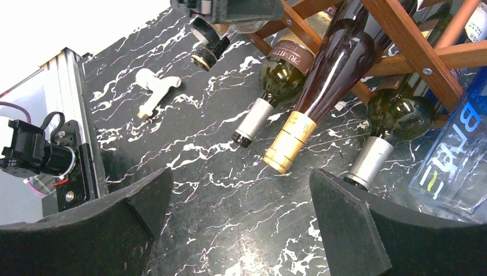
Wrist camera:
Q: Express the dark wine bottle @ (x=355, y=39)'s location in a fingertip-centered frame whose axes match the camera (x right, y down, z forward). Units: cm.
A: 11.5, -12.0, 10.0
